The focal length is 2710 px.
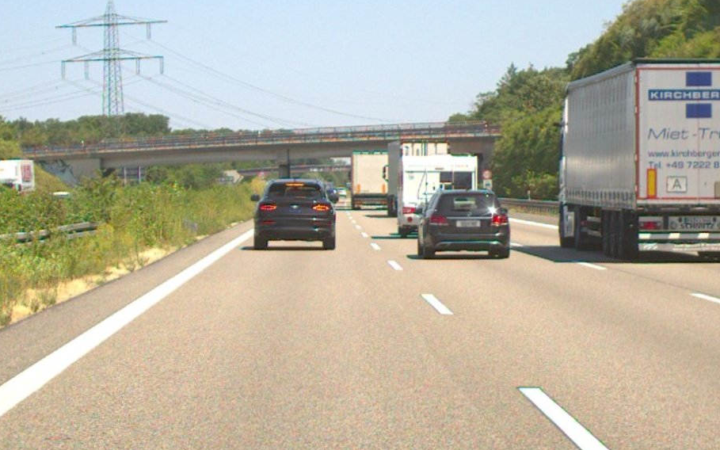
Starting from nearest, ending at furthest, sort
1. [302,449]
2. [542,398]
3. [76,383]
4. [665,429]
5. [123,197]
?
[302,449], [665,429], [542,398], [76,383], [123,197]

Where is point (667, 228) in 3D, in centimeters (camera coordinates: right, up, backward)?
(596, -7, -5272)

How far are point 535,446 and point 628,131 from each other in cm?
4308

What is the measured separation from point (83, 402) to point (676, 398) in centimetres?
422

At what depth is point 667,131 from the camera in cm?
5231

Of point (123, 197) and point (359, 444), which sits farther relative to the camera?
point (123, 197)

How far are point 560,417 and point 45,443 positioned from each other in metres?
3.71

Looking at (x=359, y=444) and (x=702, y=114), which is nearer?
(x=359, y=444)

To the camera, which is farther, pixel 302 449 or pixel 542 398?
pixel 542 398

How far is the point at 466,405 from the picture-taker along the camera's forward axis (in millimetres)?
19208

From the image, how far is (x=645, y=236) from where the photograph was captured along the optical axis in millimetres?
56818

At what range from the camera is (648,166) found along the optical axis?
5557cm

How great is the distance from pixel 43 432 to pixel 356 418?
86.1 inches

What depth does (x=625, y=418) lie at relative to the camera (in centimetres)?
1774

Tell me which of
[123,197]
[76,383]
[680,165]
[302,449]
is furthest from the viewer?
[123,197]

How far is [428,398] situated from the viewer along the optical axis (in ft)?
63.6

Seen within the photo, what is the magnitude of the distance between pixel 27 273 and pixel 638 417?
19268 millimetres

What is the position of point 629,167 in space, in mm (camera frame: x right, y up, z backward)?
(5832, 1240, -58724)

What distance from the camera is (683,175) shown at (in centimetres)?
5274

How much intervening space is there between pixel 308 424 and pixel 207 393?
2.75 metres

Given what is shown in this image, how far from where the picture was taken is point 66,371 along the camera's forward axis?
21825 millimetres

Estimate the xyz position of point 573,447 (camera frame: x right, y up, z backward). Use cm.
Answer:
(126, -130, -1599)

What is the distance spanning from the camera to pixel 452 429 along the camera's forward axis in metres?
17.0
